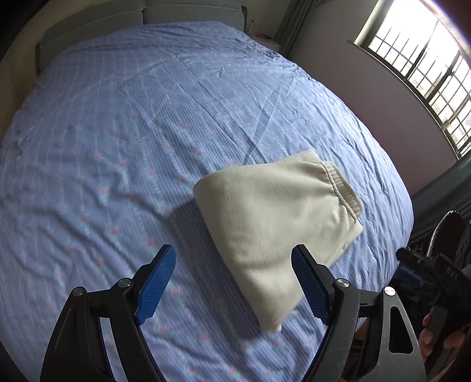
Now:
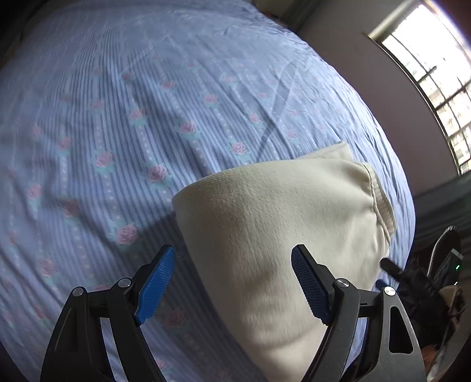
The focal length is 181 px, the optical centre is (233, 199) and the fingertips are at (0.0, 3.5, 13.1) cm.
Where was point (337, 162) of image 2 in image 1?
[293, 162]
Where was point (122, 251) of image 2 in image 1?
[165, 218]
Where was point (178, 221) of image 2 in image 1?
[196, 201]
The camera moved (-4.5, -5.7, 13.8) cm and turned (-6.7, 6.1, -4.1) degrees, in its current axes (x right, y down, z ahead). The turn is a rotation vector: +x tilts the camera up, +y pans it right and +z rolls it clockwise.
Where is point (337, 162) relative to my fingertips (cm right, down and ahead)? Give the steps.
Same point in image 1: (293, 162)
Lens distortion: too large to triangulate
Estimated depth ≈ 20.0 cm
Right of the camera ≈ 13.4 cm
Down from the camera ≈ -4.8 cm
Offset = (right, down, depth) - fingertips = (13.4, -4.8, 20.0) - (0.0, 3.5, 13.1) = (13.4, -8.3, 6.9) cm
Between the fingers? no
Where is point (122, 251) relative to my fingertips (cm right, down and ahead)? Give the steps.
Same point in image 1: (165, 218)
Lens distortion: too large to triangulate
Estimated depth ≈ 13.6 cm
Right of the camera ≈ -10.0 cm
Down from the camera ≈ 4.7 cm
Offset = (right, down, depth) - fingertips = (-10.0, 4.7, 13.6) - (0.0, 3.5, 13.1) = (-10.0, 1.2, 0.5) cm
Between the fingers? no
